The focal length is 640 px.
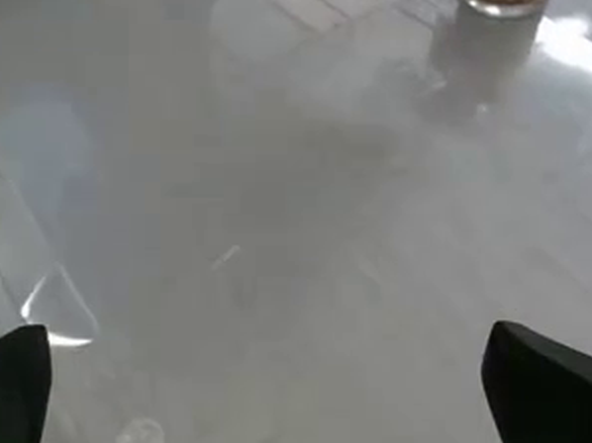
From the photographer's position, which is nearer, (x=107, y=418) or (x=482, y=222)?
(x=107, y=418)

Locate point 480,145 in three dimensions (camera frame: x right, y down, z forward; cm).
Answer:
(7.3, -3.0, 27.1)

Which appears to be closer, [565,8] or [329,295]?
[329,295]

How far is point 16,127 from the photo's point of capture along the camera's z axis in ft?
0.938

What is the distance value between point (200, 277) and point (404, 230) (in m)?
0.076

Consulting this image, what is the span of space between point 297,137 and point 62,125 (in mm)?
108

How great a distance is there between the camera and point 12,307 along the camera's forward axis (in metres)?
0.222

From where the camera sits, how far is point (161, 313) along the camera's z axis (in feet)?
0.721

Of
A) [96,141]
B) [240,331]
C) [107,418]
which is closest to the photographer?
[107,418]

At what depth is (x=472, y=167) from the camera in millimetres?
263

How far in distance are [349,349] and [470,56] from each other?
16.5 cm

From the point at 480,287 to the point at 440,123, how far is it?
0.273 feet

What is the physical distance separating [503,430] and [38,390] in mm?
73

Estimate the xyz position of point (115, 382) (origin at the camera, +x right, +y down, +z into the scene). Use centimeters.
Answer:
(-5.9, 5.2, 20.3)

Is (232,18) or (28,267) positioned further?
(232,18)

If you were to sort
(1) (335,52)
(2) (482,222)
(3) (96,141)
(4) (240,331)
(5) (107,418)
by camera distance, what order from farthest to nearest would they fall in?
(1) (335,52)
(3) (96,141)
(2) (482,222)
(4) (240,331)
(5) (107,418)

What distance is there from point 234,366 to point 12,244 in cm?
10.4

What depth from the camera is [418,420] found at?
0.639 ft

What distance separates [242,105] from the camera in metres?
0.292

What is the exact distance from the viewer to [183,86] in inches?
11.88

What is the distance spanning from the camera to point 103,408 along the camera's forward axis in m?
0.197

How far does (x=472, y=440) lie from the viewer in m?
0.191

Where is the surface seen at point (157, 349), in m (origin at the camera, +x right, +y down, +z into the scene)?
(-0.047, 0.043, 0.211)
